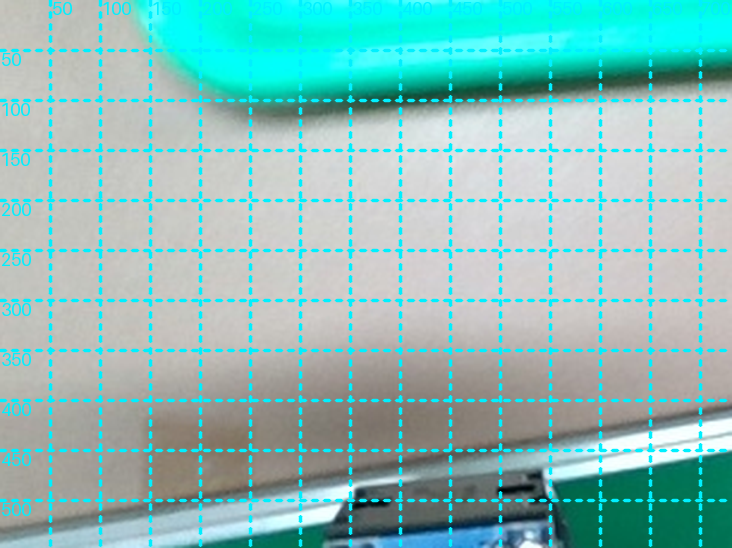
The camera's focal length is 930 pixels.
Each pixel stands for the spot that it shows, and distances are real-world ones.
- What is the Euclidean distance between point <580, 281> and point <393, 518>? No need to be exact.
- 124 millimeters
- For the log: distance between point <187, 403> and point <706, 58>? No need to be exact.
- 162 millimeters
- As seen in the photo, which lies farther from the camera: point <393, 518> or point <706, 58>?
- point <706, 58>
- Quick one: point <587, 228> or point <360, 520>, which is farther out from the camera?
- point <587, 228>
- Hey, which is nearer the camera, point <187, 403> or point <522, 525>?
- point <522, 525>
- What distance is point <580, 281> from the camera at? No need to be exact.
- 247 millimeters
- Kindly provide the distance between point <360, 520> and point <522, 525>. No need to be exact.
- 25 millimeters
